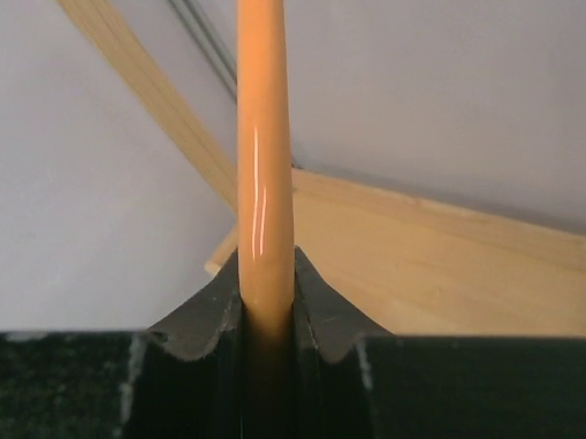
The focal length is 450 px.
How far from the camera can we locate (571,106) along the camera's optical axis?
43.6cm

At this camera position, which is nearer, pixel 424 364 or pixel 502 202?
pixel 424 364

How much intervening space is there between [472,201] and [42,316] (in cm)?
64.7

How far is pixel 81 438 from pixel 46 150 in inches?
25.78

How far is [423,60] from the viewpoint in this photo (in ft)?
1.62

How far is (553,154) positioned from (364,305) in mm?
302

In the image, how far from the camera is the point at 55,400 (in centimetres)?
3.1

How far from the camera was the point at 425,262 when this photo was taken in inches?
25.34

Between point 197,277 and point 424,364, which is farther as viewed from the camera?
point 197,277

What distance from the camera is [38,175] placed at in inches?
23.33

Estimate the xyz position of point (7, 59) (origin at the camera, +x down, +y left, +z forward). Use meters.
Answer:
(-0.197, 0.352, 0.528)

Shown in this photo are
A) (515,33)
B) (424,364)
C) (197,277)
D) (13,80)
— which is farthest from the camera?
(197,277)

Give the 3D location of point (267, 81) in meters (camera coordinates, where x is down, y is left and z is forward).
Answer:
(-0.031, 0.006, 0.099)

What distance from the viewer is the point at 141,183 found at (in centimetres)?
70.6

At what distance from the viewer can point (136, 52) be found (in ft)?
1.79

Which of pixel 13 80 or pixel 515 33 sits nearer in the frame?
pixel 515 33

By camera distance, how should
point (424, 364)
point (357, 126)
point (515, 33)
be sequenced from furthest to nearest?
point (357, 126) → point (515, 33) → point (424, 364)

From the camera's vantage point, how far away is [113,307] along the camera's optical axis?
2.401ft

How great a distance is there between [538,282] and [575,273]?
0.134 ft

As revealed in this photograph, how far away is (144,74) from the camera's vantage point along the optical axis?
56.3 centimetres

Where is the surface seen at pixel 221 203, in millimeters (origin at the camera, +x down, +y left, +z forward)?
(-31, 133, 834)

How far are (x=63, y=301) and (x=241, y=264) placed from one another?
67.3cm

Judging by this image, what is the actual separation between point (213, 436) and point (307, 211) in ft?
2.43
